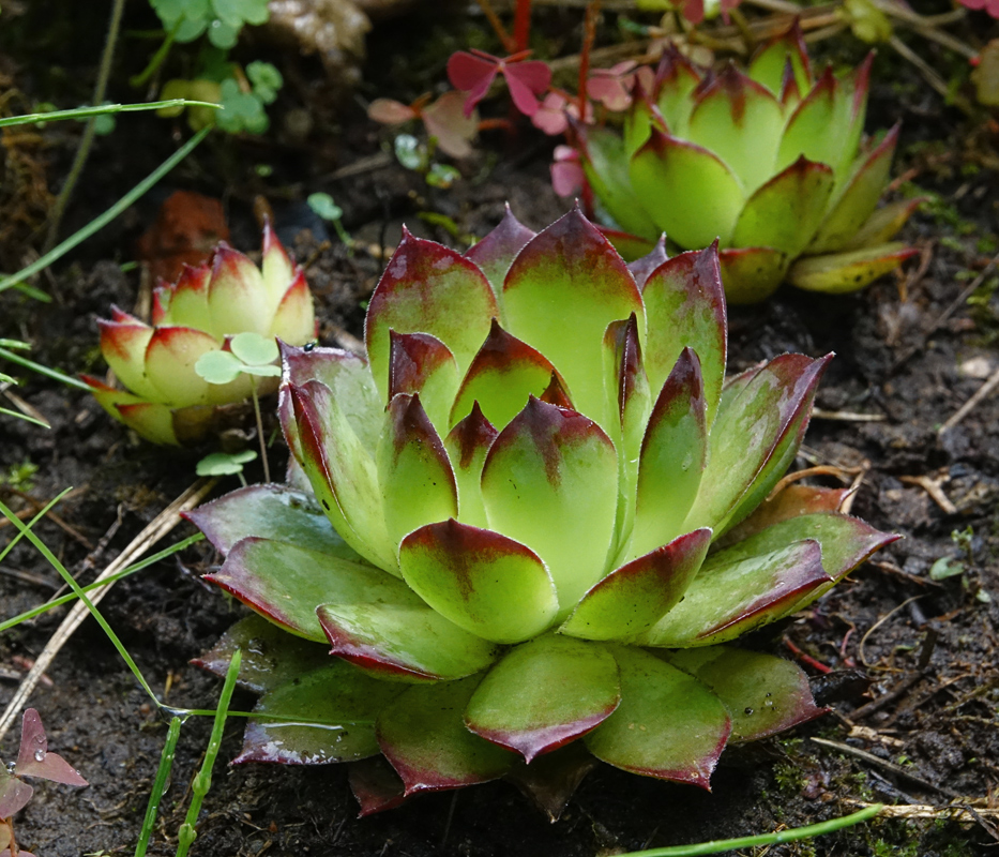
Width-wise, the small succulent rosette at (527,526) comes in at 73 mm.
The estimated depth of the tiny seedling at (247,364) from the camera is 183 mm.
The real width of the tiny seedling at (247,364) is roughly 10 mm.
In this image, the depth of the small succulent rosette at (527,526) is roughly 148 mm.
